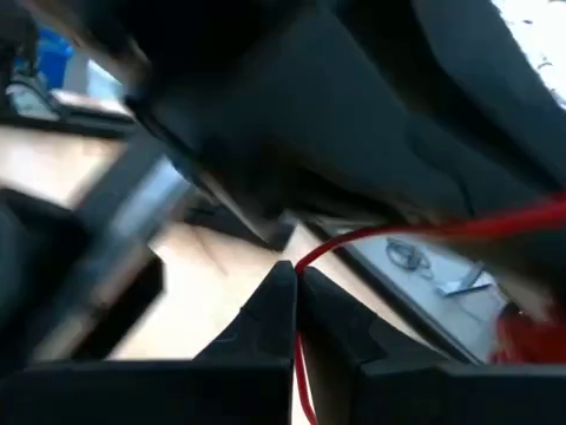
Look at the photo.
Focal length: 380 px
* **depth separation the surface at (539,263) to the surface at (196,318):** 24cm
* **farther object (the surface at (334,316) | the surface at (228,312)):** the surface at (228,312)
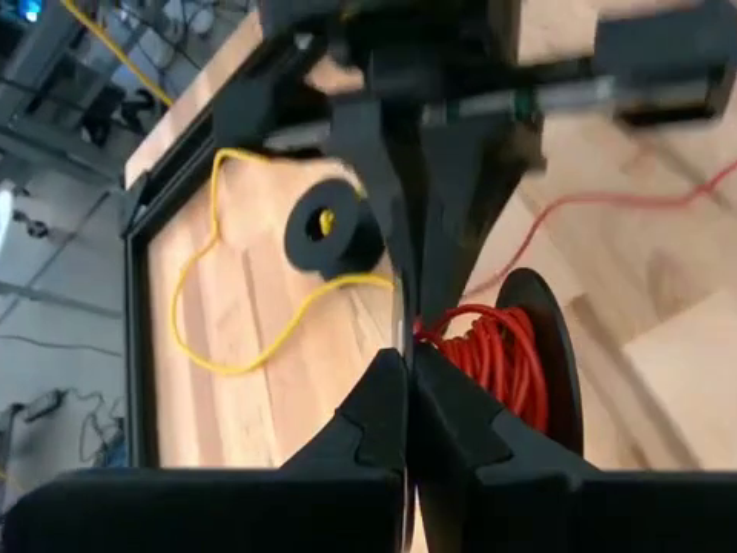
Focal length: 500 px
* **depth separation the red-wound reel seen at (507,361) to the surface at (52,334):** 253cm
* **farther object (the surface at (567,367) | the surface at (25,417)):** the surface at (25,417)
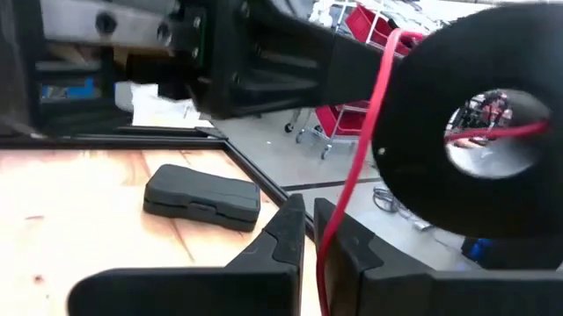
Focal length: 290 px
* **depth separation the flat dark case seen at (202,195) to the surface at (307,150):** 269cm
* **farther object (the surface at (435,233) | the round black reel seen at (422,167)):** the surface at (435,233)
